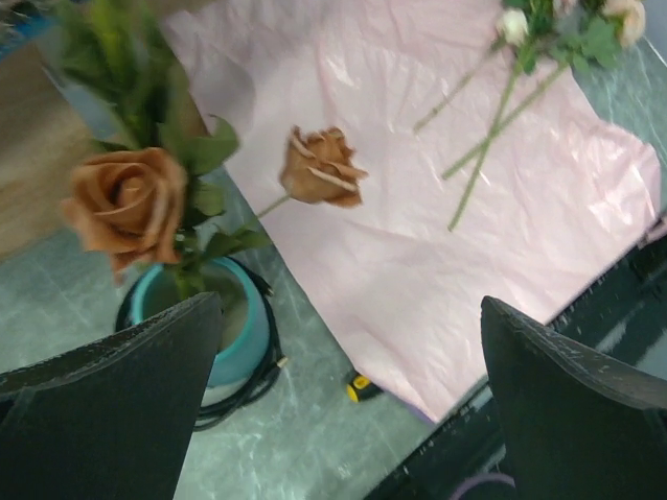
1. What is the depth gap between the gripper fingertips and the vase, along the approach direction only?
approx. 0.054 m
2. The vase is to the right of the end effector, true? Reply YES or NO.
NO
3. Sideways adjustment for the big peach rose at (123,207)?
left: 0.083 m
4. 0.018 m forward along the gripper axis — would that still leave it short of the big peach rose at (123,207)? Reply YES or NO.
YES
